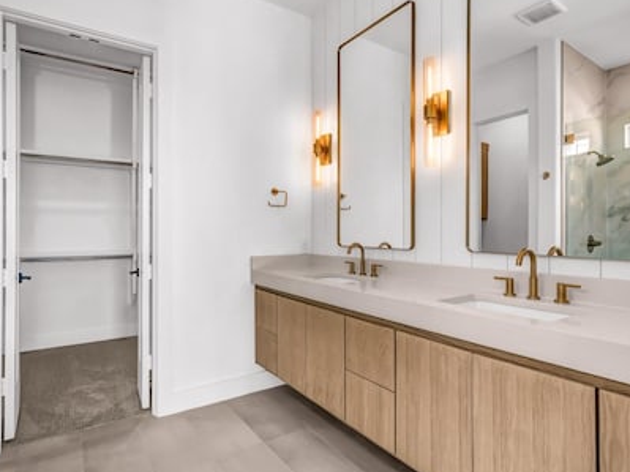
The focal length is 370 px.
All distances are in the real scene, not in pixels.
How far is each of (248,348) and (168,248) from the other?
95 cm

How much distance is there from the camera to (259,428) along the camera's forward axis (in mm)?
2193

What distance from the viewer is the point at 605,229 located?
1.59 meters

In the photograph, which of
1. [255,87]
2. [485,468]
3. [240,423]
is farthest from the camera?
[255,87]

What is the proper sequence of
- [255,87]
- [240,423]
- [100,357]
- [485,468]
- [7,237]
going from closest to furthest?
[485,468] < [7,237] < [240,423] < [255,87] < [100,357]

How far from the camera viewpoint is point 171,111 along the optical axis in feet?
7.51

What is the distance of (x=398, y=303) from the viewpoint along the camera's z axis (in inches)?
63.0

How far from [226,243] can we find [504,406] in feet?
6.03

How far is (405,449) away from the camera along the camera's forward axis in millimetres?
1605

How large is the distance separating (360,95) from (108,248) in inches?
116

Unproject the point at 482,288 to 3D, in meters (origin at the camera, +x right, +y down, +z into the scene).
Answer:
(0.77, 0.25, 1.91)

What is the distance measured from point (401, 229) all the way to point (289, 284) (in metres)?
0.75

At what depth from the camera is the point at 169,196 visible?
7.51 ft

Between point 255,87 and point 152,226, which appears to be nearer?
point 152,226

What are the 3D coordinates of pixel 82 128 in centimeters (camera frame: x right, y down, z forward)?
(-241, -111, 353)

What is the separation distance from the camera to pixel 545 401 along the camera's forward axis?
3.87 ft

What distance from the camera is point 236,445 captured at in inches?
78.5

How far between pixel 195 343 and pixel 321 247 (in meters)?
1.18

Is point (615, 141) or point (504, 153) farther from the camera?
point (504, 153)

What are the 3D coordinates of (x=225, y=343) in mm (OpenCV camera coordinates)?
(-655, 758, 2560)

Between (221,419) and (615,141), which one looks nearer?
(615,141)

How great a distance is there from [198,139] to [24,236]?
2.28m

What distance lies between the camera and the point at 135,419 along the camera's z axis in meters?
2.19
